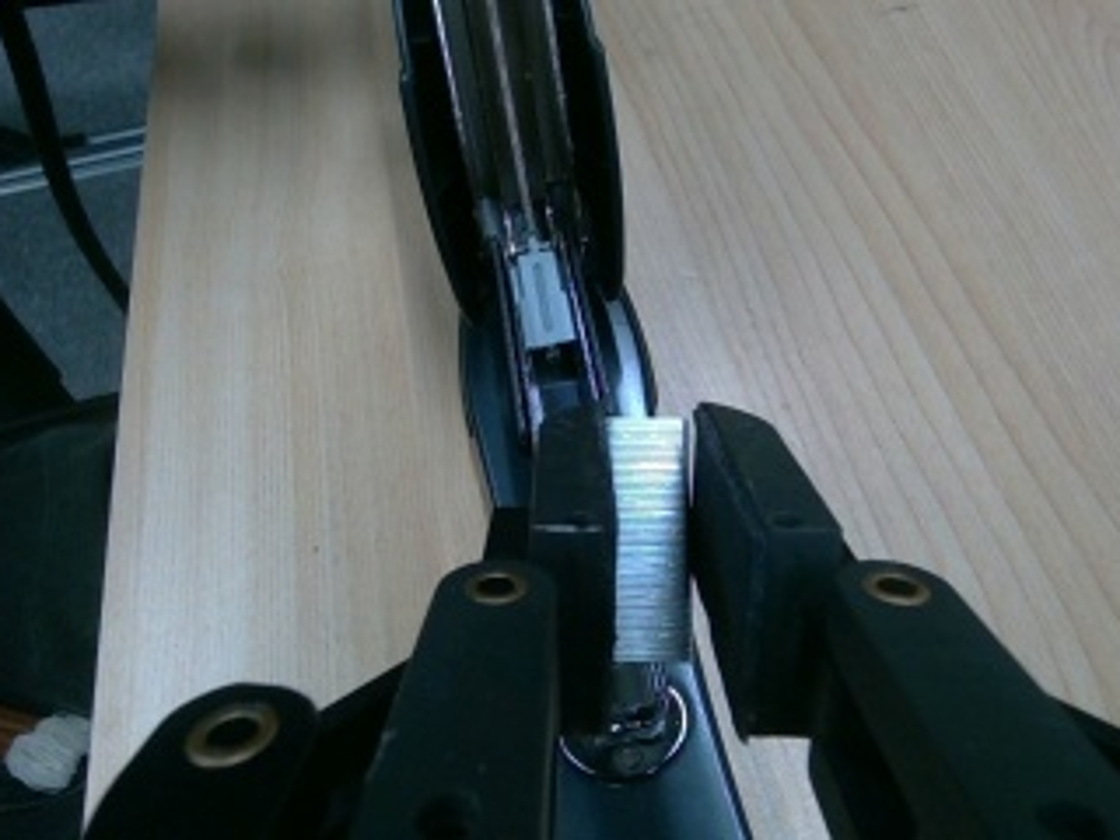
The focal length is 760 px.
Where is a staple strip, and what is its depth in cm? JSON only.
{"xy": [649, 526], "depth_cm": 9.9}
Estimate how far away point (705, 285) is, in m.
0.239
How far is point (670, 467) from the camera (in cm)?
10.3
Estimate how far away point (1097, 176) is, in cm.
25.0
